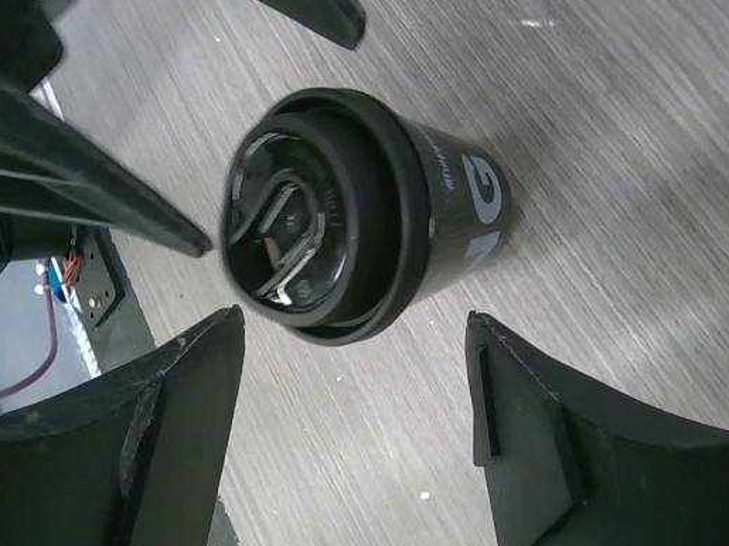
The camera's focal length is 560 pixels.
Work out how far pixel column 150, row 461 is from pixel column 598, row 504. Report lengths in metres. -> About 0.064 metres.
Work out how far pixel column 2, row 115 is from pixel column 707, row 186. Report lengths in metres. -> About 0.223 metres.
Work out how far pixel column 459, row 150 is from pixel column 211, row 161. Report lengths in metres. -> About 0.231 metres.
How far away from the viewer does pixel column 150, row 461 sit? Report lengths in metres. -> Around 0.086 metres.
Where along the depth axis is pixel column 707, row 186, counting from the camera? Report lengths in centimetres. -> Its depth is about 20.2 centimetres.
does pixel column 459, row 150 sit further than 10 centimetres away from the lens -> Yes.
